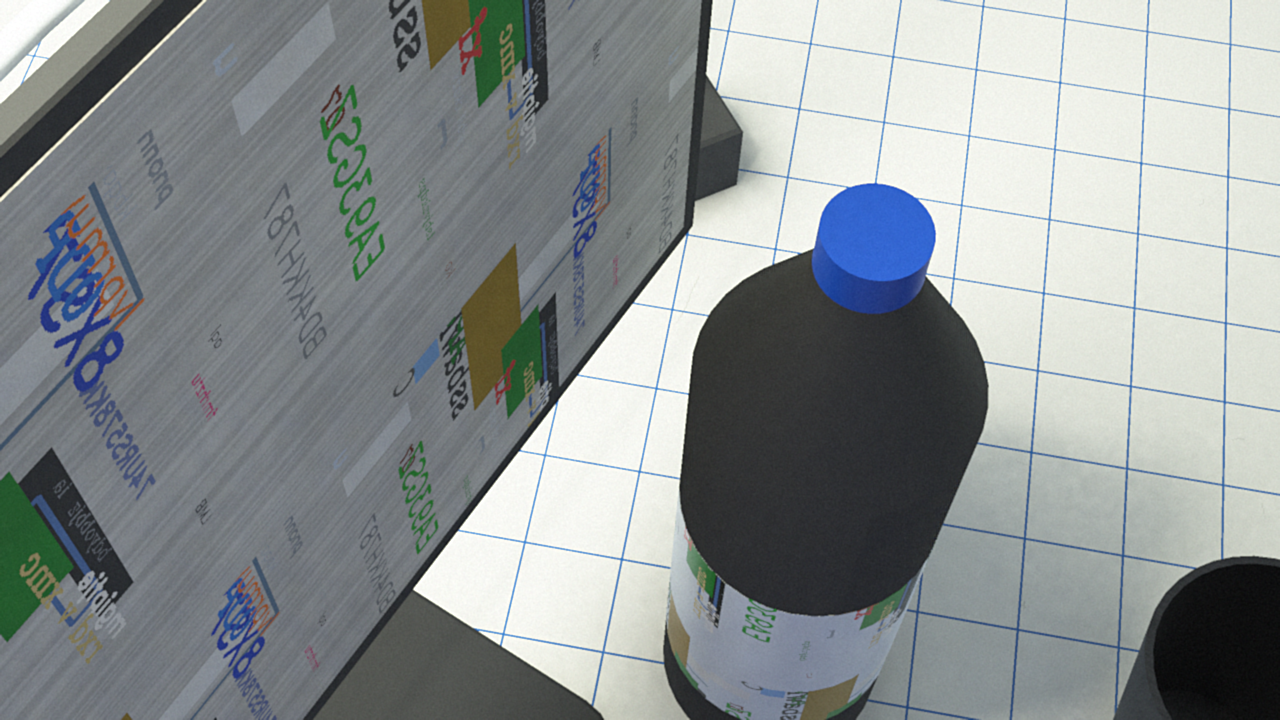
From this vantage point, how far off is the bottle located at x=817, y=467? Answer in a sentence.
The depth at the bottle located at x=817, y=467 is 480 mm.
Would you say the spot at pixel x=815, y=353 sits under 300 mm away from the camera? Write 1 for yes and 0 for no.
0
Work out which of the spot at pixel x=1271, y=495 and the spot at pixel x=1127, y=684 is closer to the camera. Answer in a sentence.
Between the spot at pixel x=1271, y=495 and the spot at pixel x=1127, y=684, the one more in the foreground is the spot at pixel x=1127, y=684.
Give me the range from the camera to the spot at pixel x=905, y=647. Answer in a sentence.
The spot at pixel x=905, y=647 appears at a camera distance of 714 mm.
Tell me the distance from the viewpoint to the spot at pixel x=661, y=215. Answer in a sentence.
Measured from the camera, the spot at pixel x=661, y=215 is 644 mm away.
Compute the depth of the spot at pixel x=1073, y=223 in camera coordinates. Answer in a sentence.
The spot at pixel x=1073, y=223 has a depth from the camera of 821 mm.
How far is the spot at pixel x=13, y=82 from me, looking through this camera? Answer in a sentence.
As far as I can tell, the spot at pixel x=13, y=82 is 847 mm from the camera.
